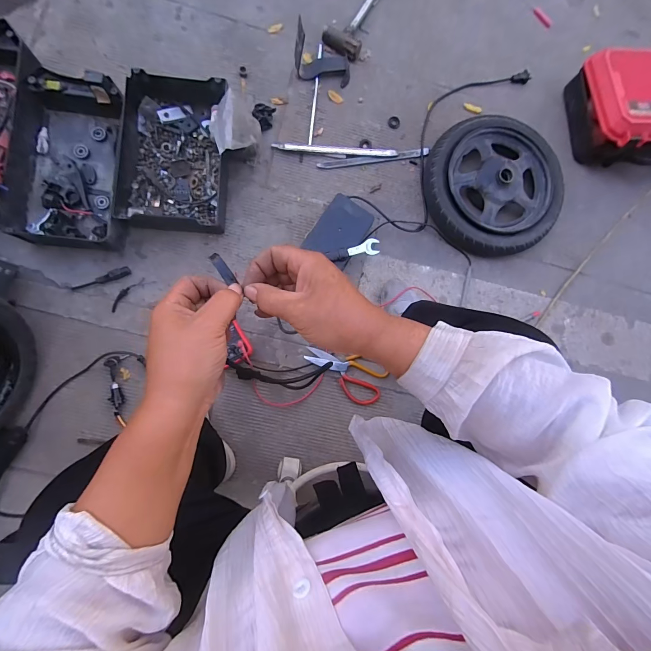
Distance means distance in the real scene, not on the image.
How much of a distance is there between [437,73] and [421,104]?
110mm

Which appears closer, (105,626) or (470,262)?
(105,626)

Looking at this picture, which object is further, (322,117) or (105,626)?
(322,117)

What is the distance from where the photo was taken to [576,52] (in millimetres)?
948

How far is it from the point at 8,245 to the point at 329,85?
86.0cm

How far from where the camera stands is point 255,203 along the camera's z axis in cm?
80.6

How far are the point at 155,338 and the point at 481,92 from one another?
3.512ft

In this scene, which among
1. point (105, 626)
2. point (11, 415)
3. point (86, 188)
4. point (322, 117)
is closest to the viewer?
point (105, 626)

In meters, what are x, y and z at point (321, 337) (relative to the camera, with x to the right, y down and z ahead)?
(-0.003, 0.010, 0.265)

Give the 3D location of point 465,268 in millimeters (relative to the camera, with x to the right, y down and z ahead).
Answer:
(358, -146, 848)

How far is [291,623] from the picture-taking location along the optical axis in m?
0.208

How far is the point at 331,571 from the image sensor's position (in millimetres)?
236

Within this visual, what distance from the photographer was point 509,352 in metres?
0.258

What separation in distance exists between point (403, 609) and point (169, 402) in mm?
202

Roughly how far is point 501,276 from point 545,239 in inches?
5.81

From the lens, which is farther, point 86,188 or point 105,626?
point 86,188

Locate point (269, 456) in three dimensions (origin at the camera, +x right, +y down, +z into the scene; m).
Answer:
(-0.128, 0.301, 0.762)

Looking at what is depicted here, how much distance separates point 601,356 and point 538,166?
519 millimetres

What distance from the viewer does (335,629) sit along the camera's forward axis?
0.209 m

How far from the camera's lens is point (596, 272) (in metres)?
0.876

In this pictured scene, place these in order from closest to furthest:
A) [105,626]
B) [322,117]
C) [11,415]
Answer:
[105,626] → [11,415] → [322,117]

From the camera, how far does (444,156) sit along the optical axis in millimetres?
800

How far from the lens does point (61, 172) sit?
74.9cm
